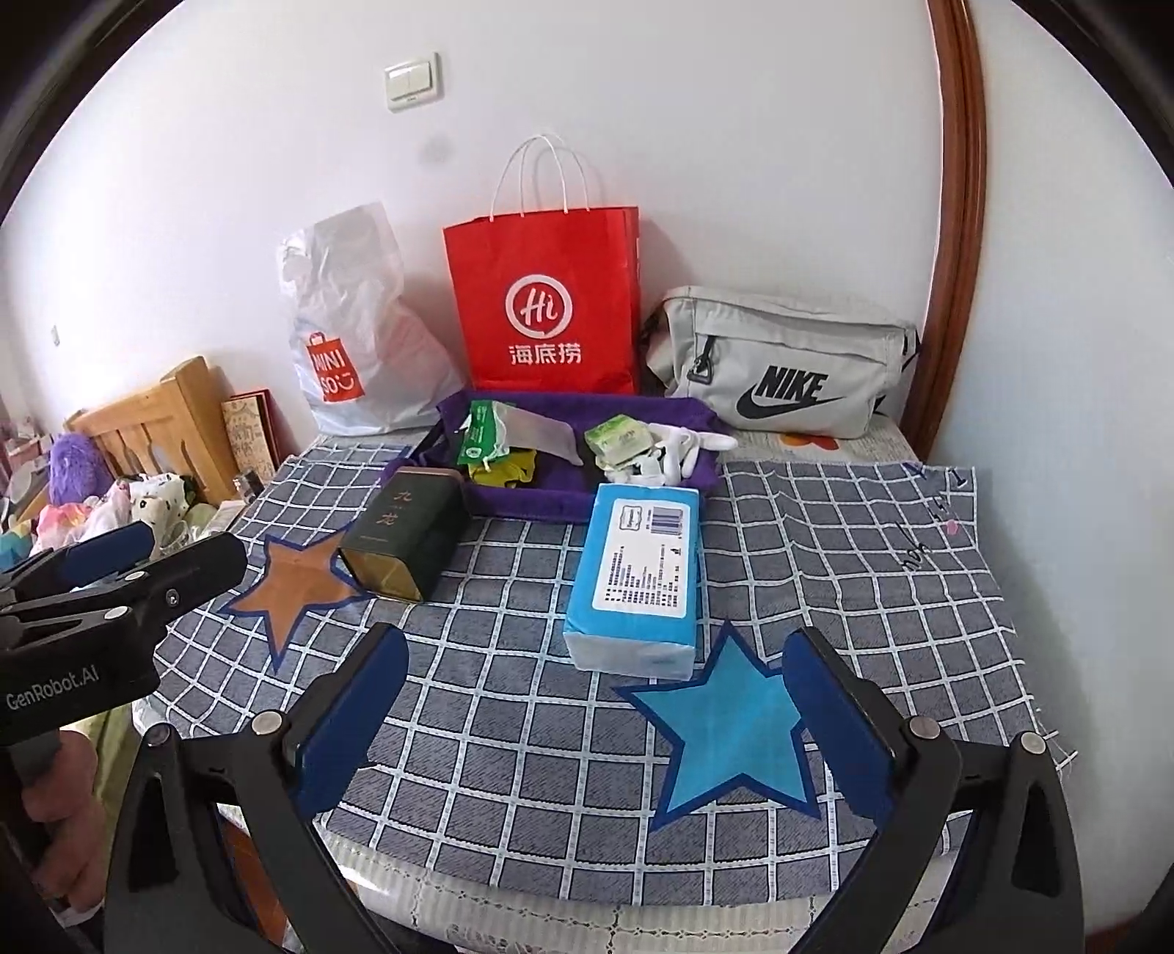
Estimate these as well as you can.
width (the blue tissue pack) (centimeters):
9.1
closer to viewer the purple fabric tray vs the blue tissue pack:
blue tissue pack
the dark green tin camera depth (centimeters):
36.5
